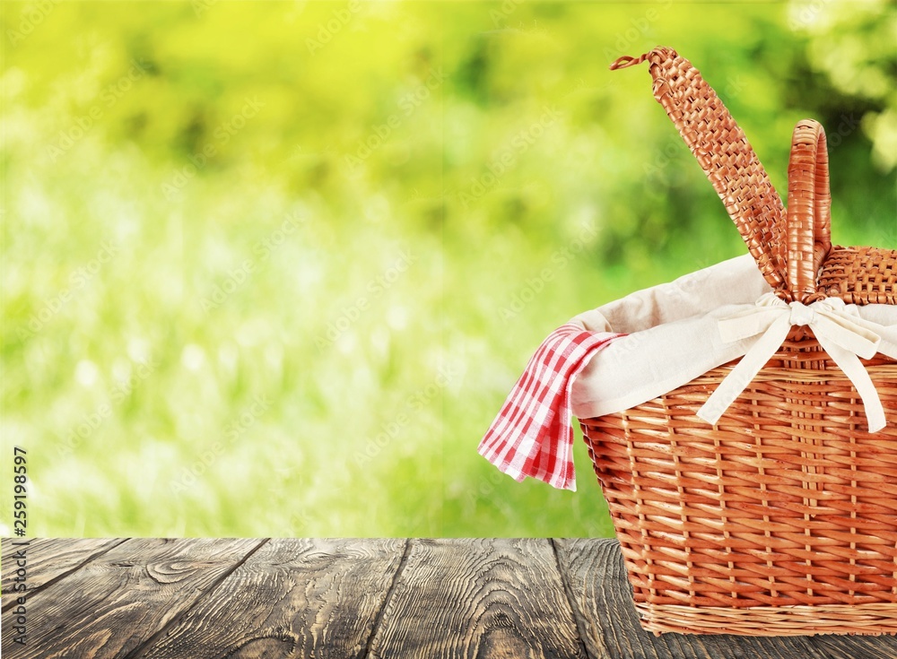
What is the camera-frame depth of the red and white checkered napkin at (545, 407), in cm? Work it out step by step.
Edges: (569, 324), (523, 480)
Actual span parallel to the image plane ≈ 11.8 cm
Span in the image = sqrt((569 - 523)^2 + (480 - 324)^2) = 163 px
Focal length ≈ 2510 px
Depth = focal length * actual span / span in the image = 2510 * 11.8 / 163 = 181.7 cm
